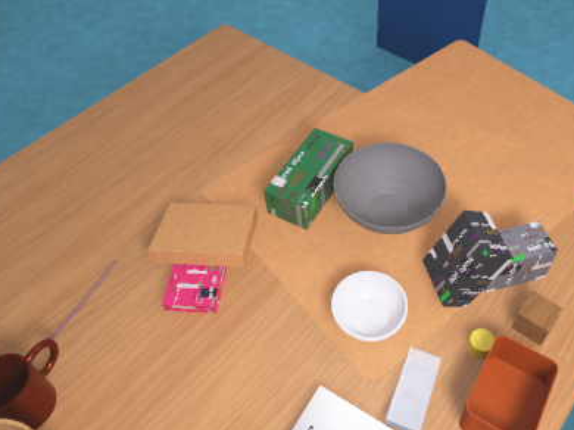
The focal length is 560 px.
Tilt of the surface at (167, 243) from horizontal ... 10 degrees
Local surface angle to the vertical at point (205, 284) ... 90 degrees
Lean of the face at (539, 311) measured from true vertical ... 90 degrees
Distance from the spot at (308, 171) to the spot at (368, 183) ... 10 centimetres
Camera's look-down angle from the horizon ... 52 degrees
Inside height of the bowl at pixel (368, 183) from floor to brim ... 7 centimetres
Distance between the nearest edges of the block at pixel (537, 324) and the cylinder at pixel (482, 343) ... 4 centimetres
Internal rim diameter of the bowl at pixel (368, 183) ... 17 centimetres
